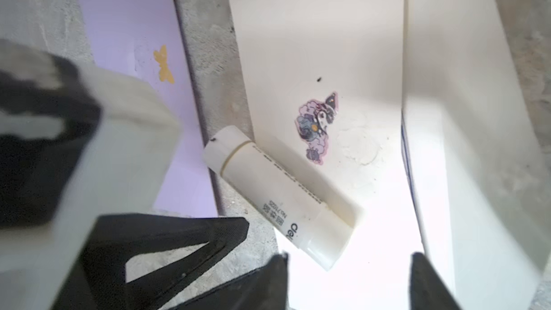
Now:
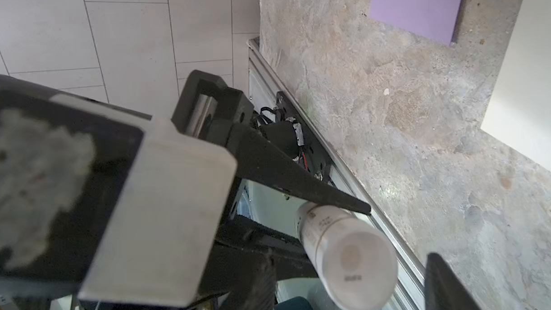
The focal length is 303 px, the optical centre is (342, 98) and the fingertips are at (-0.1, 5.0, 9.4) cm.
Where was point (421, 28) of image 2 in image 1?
[191, 209]
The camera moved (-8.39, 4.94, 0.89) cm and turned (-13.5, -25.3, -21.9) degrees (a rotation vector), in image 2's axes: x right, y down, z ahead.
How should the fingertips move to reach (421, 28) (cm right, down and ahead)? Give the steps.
Match in image 1: (191, 209)
Lens distortion: small
Without the rotation = (191, 209) rotated by (13.5, 25.3, 21.9) degrees = (323, 95)
Parallax in x = 323 - 421 = -98 px
Pixels from centre = 323 - 342 = -19 px
Depth = (focal length × move right - pixels from centre × move ahead) / parallax = (303 × (-8.39) - (-19) × 0.89) / (-98) = (-2542.17 - (-16.91)) / (-98) = -2525.26 / (-98) = 25.8 cm
Right of the camera ≈ 6.7 cm
Down from the camera ≈ -5.5 cm
Offset = (right, down, depth) - fingertips = (6.7, -5.5, 25.8) - (-0.1, 5.0, 9.4) = (6.8, -10.5, 16.4) cm
Between the fingers? no
